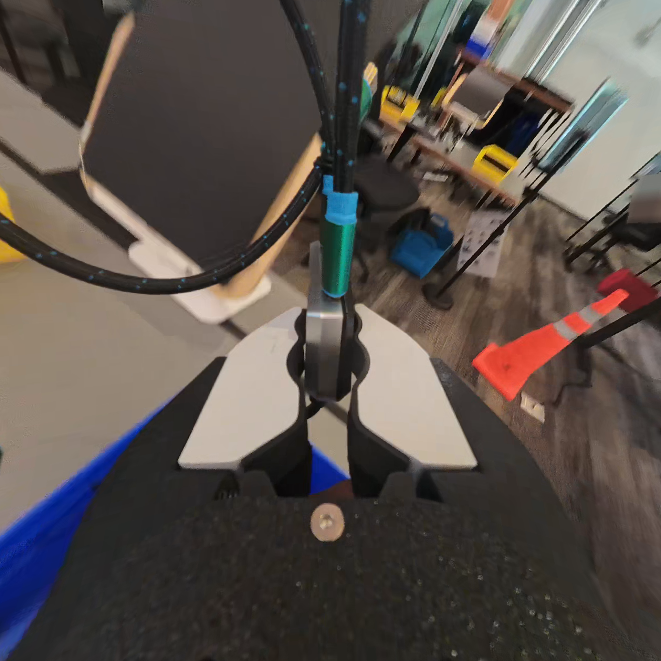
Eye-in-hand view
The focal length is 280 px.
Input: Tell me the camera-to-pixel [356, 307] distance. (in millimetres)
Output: 121 millimeters.
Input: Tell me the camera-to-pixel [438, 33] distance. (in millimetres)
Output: 4415 millimeters.
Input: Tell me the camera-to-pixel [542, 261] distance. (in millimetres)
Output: 3197 millimeters.
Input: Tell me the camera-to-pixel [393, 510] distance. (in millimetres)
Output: 51 millimeters.
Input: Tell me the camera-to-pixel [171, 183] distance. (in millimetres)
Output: 357 millimeters.
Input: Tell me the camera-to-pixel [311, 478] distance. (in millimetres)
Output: 337 millimeters.
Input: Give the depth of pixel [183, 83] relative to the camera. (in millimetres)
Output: 344 millimeters.
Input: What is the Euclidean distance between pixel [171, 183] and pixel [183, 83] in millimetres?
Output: 120 millimeters.
